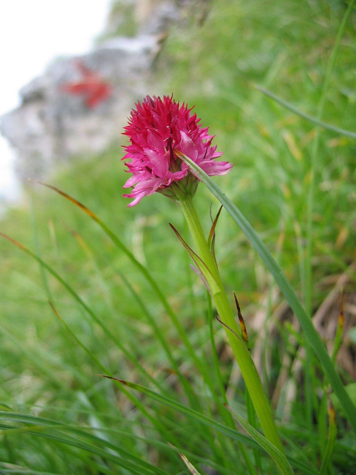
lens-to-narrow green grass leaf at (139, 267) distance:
99 mm
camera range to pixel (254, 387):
76 mm
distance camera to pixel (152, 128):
75 mm
